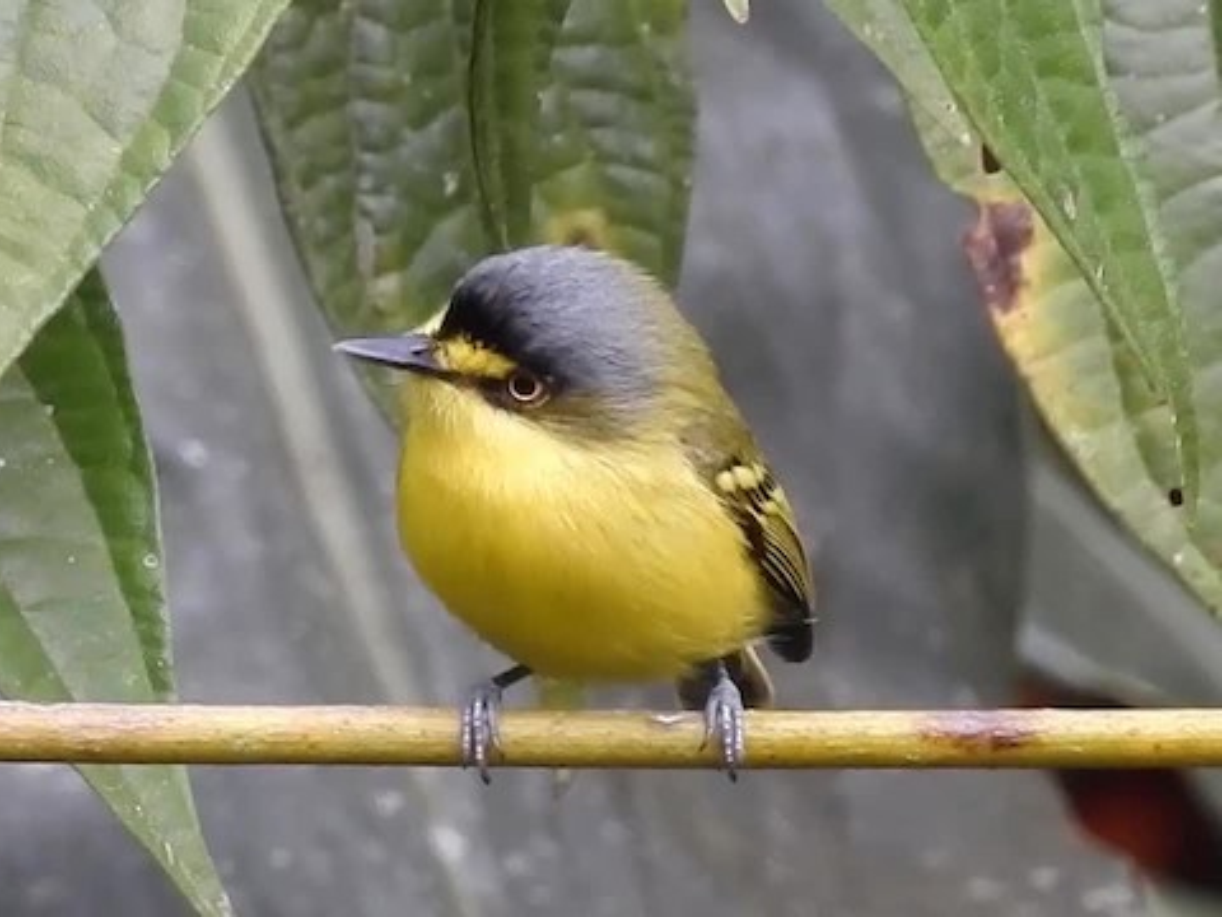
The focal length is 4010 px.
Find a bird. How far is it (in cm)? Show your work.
Location: (589, 495)
Opposite edges: (462, 281), (742, 760)
Size in pixels = sqrt((742 - 462)^2 + (760 - 281)^2) = 555 px
True size: about 5.2 cm
Depth = focal length * true size / size in pixels = 4010 * 5.2 / 555 = 37.6 cm
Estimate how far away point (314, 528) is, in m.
0.494
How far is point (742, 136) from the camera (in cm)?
52.7
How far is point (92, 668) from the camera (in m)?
0.293
